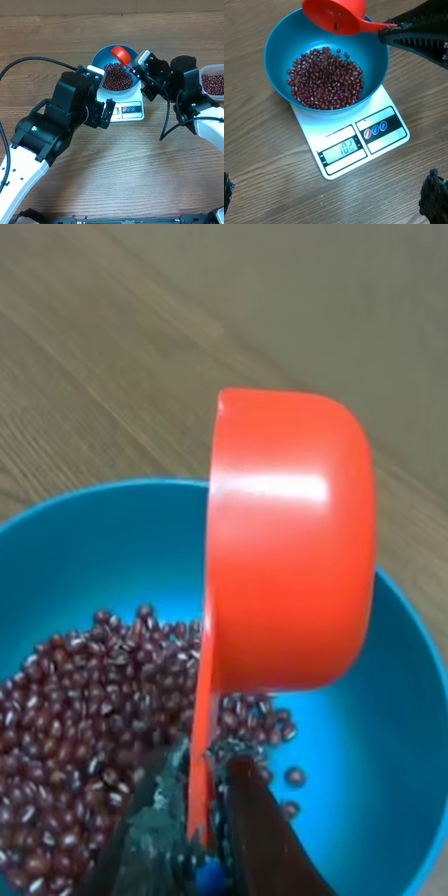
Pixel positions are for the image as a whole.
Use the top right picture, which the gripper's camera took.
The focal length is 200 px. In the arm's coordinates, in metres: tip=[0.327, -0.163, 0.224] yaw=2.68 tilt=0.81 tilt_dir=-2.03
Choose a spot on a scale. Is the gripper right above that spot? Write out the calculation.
Scale: pixel (360, 140)
Spot straight below the gripper: (327, 186)
Gap right in the image ≈ 0.049 m
Gap up in the image ≈ 0.069 m
Image right, in the arm's axes = (cos(yaw), sin(yaw)) = (cos(2.68), sin(2.68)) = (-0.895, 0.445)
Image up, in the arm's axes = (-sin(yaw), cos(yaw)) = (-0.445, -0.895)
Move = gap right × image right + gap up × image up = 0.049 × (-0.895, 0.445) + 0.069 × (-0.445, -0.895) = (-0.075, -0.040) m
New position = tip + move = (0.327, -0.163) + (-0.075, -0.040) = (0.252, -0.203) m
Length of the move = √((-0.075)² + (-0.040)²) = 0.085 m
Lined up (within 0.02 m)? 0.085 ≥ 0.02, so no
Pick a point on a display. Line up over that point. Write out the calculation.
Display: pixel (345, 148)
Spot straight below the gripper: (327, 186)
Gap right in the image ≈ 0.027 m
Gap up in the image ≈ 0.056 m
Image right, in the arm's axes = (cos(yaw), sin(yaw)) = (cos(2.68), sin(2.68)) = (-0.895, 0.445)
Image up, in the arm's axes = (-sin(yaw), cos(yaw)) = (-0.445, -0.895)
Move = gap right × image right + gap up × image up = 0.027 × (-0.895, 0.445) + 0.056 × (-0.445, -0.895) = (-0.049, -0.038) m
New position = tip + move = (0.327, -0.163) + (-0.049, -0.038) = (0.278, -0.201) m
Length of the move = √((-0.049)² + (-0.038)²) = 0.062 m
Lined up before the move (within 0.02 m)? 0.062 ≥ 0.02, so no
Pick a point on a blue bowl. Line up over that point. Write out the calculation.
Blue bowl: pixel (375, 62)
Spot straight below the gripper: (327, 186)
Gap right in the image ≈ 0.070 m
Gap up in the image ≈ 0.177 m
Image right, in the arm's axes = (cos(yaw), sin(yaw)) = (cos(2.68), sin(2.68)) = (-0.895, 0.445)
Image up, in the arm's axes = (-sin(yaw), cos(yaw)) = (-0.445, -0.895)
Move = gap right × image right + gap up × image up = 0.070 × (-0.895, 0.445) + 0.177 × (-0.445, -0.895) = (-0.141, -0.127) m
New position = tip + move = (0.327, -0.163) + (-0.141, -0.127) = (0.186, -0.290) m
Length of the move = √((-0.141)² + (-0.127)²) = 0.190 m
Lined up before the move (within 0.02 m)? 0.190 ≥ 0.02, so no
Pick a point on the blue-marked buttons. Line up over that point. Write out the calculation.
Blue-marked buttons: pixel (382, 126)
Spot straight below the gripper: (327, 186)
Gap right in the image ≈ 0.087 m
Gap up in the image ≈ 0.092 m
Image right, in the arm's axes = (cos(yaw), sin(yaw)) = (cos(2.68), sin(2.68)) = (-0.895, 0.445)
Image up, in the arm's axes = (-sin(yaw), cos(yaw)) = (-0.445, -0.895)
Move = gap right × image right + gap up × image up = 0.087 × (-0.895, 0.445) + 0.092 × (-0.445, -0.895) = (-0.119, -0.044) m
New position = tip + move = (0.327, -0.163) + (-0.119, -0.044) = (0.208, -0.207) m
Length of the move = √((-0.119)² + (-0.044)²) = 0.127 m
Lined up before the move (within 0.02 m)? 0.127 ≥ 0.02, so no
